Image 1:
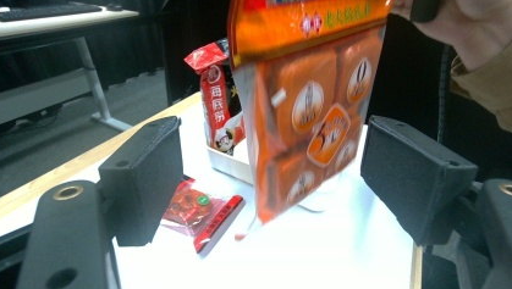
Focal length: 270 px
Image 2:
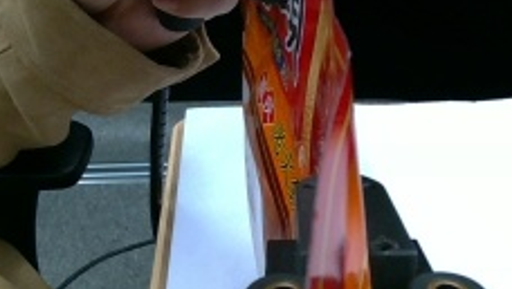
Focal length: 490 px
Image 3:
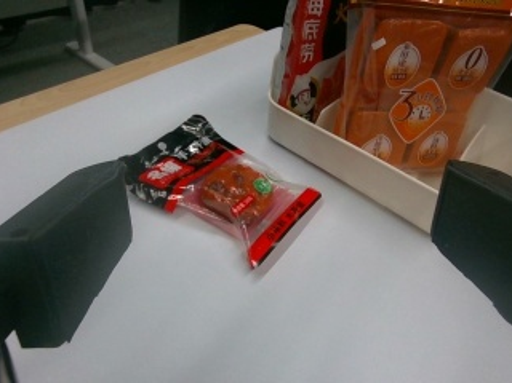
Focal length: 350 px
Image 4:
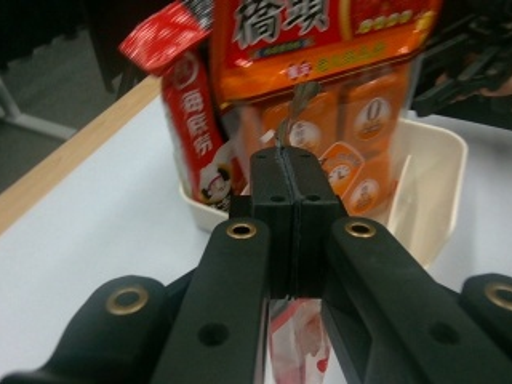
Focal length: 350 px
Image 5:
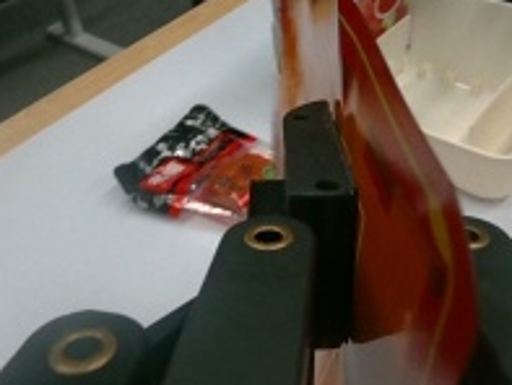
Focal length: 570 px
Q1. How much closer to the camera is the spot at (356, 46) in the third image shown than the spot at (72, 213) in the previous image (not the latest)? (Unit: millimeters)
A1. 100 mm.

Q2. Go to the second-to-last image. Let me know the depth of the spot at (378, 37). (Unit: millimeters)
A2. 248 mm.

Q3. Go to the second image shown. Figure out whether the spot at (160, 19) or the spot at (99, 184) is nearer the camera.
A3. The spot at (160, 19).

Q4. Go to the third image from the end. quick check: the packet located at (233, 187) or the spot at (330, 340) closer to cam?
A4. The spot at (330, 340).

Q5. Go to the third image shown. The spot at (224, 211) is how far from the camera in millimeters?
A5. 278 mm.

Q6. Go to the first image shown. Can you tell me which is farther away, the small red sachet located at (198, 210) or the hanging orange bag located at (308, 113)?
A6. The small red sachet.

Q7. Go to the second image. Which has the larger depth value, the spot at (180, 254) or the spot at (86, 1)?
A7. The spot at (180, 254).

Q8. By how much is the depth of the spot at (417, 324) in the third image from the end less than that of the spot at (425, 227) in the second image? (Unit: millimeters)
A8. 139 mm.

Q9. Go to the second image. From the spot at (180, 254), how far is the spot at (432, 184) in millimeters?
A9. 228 mm.

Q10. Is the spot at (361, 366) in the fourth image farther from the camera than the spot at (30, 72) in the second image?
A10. No.

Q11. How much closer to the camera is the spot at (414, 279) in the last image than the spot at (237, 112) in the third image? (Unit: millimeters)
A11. 344 mm.

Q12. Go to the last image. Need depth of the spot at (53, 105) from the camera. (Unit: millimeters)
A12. 598 mm.

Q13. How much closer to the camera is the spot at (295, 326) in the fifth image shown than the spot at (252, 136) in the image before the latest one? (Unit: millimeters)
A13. 186 mm.

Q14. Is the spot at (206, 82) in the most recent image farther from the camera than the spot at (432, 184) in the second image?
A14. Yes.

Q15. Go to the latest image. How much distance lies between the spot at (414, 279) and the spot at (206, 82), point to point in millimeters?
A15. 522 mm.

